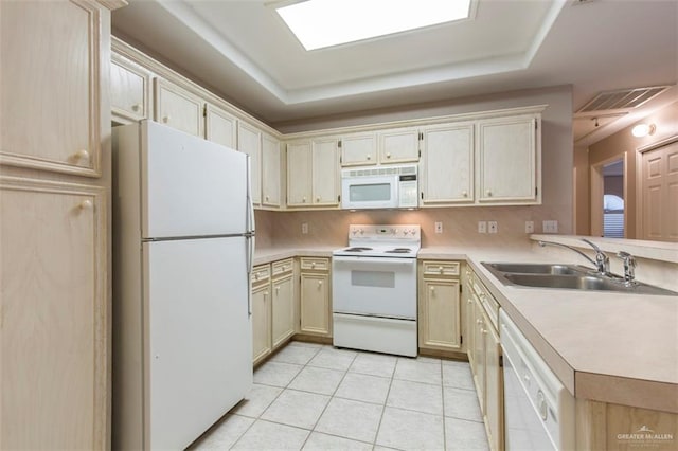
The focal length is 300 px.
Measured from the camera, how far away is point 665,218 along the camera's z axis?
3.68m

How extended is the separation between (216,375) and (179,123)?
1636mm

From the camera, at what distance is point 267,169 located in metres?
3.07

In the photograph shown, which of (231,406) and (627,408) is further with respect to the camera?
(231,406)

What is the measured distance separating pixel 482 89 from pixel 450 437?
288 centimetres

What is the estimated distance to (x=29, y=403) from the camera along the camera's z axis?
1.06 meters

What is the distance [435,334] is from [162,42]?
314cm

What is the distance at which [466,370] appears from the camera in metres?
2.42

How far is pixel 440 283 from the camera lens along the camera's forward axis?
2.60m

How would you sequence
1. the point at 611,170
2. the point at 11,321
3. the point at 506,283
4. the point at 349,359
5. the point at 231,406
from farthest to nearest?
1. the point at 611,170
2. the point at 349,359
3. the point at 231,406
4. the point at 506,283
5. the point at 11,321

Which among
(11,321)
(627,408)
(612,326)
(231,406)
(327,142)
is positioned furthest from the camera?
(327,142)

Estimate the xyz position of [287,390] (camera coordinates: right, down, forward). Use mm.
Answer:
(-367, 1176, 2145)

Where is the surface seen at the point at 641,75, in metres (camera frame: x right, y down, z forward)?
(2.70, -1.34, 2.68)

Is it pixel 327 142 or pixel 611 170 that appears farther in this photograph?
pixel 611 170

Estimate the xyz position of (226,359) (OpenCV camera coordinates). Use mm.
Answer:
(-677, 805, 1804)

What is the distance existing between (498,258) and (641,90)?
2524 mm

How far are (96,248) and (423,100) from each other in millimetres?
3032

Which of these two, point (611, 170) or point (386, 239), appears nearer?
point (386, 239)

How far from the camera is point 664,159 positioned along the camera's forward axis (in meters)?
3.72

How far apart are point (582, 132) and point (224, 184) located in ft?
17.3

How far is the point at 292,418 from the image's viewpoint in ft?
6.02

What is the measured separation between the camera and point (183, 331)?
1517 millimetres

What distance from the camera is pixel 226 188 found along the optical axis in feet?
5.97
